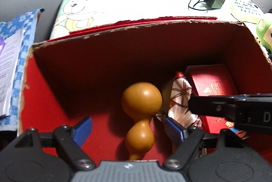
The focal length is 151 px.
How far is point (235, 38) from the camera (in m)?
0.19
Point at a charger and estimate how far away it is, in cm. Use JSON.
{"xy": [214, 0], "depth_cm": 34.3}
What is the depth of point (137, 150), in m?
0.18
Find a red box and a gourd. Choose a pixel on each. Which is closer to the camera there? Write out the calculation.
Red box: pixel (30, 89), depth: about 13.3 cm
Gourd: pixel (141, 120), depth: about 20.0 cm
Comparison: 13.3 < 20.0
Closer: red box
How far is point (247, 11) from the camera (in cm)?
34.2
